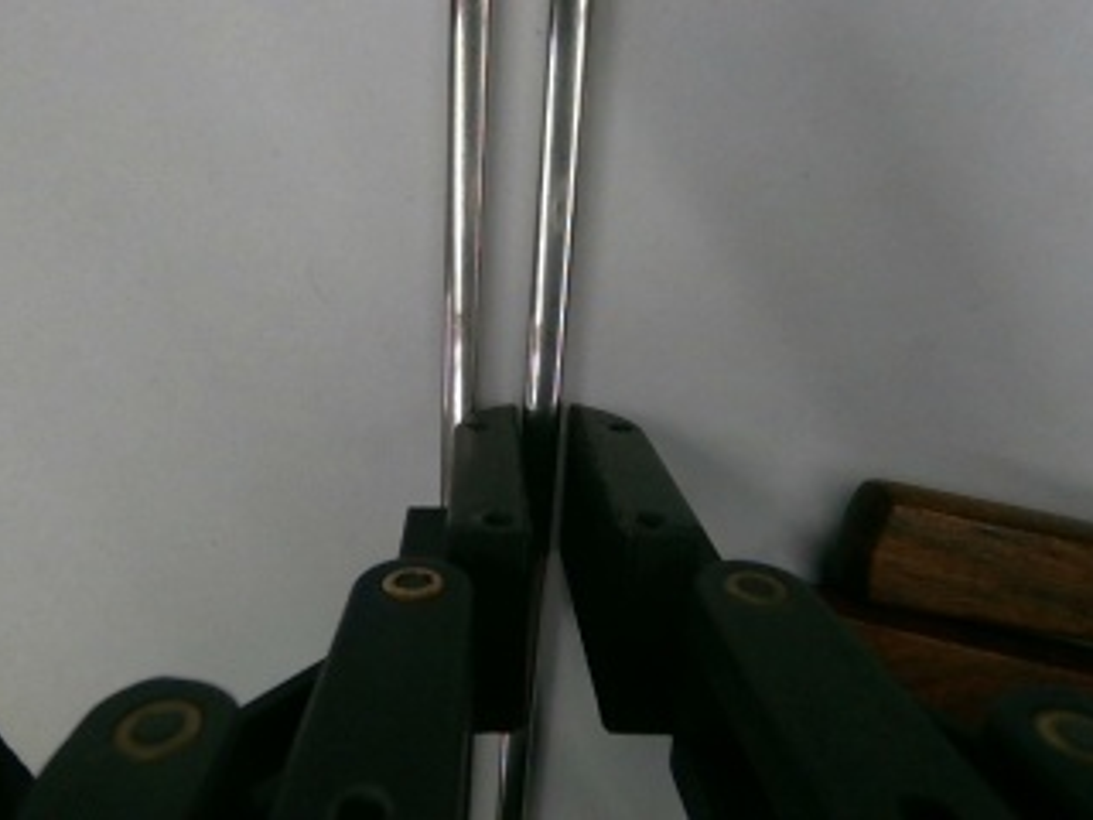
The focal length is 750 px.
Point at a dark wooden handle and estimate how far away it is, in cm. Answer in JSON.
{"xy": [954, 555], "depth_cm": 9.2}
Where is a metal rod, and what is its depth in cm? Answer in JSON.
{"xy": [469, 128], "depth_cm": 9.7}
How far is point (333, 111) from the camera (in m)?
0.098
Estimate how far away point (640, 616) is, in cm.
7.1
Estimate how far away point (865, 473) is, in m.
0.100
